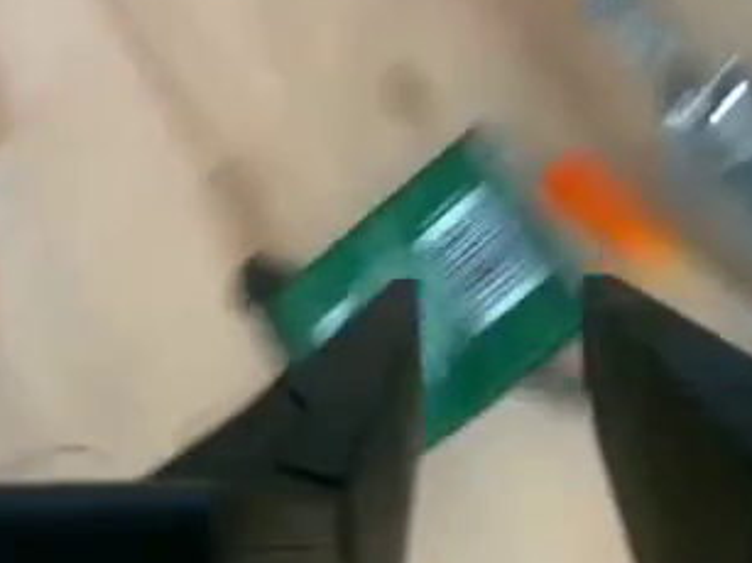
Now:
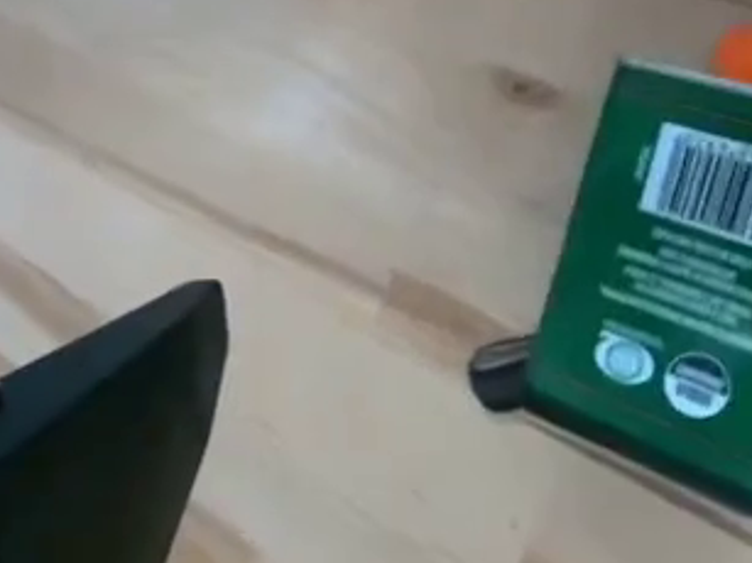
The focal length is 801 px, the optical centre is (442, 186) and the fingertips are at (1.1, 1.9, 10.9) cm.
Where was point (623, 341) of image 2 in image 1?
[351, 311]
